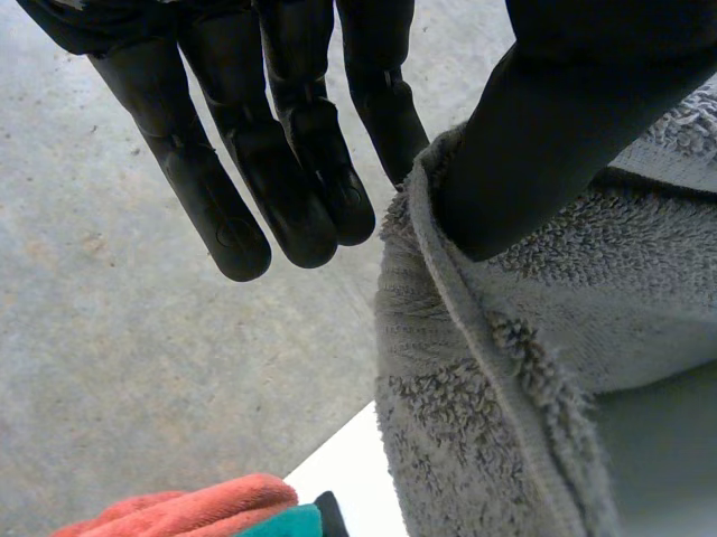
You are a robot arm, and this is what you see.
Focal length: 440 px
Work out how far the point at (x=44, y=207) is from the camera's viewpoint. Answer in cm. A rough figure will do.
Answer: 56cm.
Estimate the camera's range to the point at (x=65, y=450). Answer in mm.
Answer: Roughly 539mm from the viewpoint.
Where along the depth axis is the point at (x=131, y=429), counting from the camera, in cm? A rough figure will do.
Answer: Looks like 56cm.
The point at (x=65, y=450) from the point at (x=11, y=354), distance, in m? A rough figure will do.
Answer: I get 0.14m.
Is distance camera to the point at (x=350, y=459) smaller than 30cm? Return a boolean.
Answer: False
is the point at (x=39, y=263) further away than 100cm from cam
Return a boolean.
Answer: False
